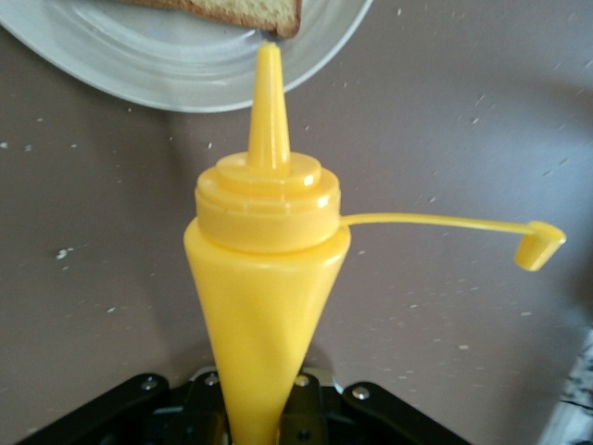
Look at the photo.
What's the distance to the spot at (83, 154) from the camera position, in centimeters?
20
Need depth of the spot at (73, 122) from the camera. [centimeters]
19
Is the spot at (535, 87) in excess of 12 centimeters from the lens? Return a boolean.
True
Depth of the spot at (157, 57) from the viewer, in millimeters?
180
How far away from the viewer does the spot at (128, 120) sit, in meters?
0.20
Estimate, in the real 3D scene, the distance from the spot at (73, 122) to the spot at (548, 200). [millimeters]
395
